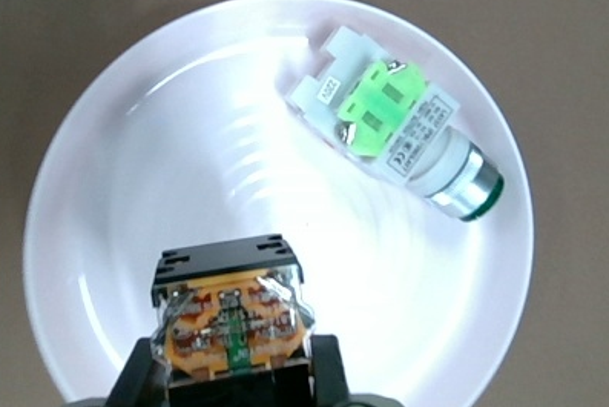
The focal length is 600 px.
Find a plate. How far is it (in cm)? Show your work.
Position in the image: (184, 149)
Opposite edges: (35, 183), (530, 228)
Size in the image = sqrt((530 - 35)**2 + (228 - 183)**2) = 497 px
Actual size ~ 17.8 cm
Distance = focal length * actual size / size in the image = 600 * 17.8 / 497 = 21.5 cm
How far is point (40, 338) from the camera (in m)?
0.20
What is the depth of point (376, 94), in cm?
19.6
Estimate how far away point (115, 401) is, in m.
0.12
